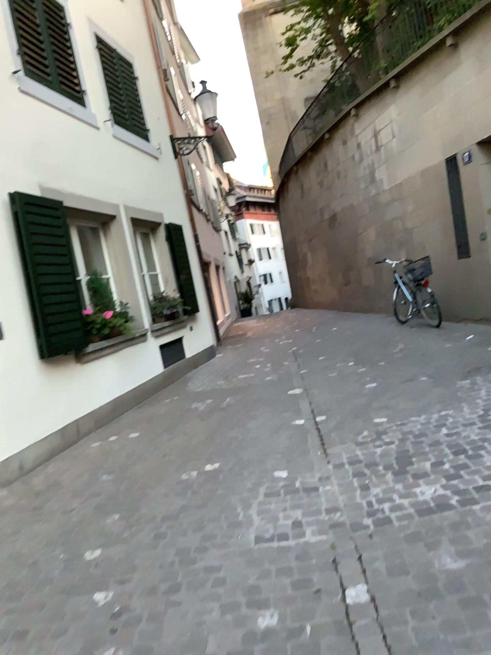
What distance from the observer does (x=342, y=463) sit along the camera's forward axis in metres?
3.64

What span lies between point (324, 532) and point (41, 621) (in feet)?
4.50

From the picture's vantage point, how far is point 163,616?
2242mm

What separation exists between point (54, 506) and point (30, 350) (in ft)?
5.42

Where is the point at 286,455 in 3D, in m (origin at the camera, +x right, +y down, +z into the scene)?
(0.31, 0.99, 4.00)

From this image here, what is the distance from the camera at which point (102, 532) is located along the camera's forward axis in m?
3.15

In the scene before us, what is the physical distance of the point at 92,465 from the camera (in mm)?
4375

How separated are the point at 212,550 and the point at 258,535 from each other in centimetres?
26

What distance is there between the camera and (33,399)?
474cm

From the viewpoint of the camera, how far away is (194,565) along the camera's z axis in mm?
2625

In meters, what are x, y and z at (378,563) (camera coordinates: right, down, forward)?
(0.59, 1.06, 2.39)

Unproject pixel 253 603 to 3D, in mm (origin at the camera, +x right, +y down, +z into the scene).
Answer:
(37, 1167, 2242)

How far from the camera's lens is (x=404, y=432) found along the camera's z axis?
155 inches

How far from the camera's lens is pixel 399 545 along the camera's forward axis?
2.50 meters

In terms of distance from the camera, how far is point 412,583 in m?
2.19
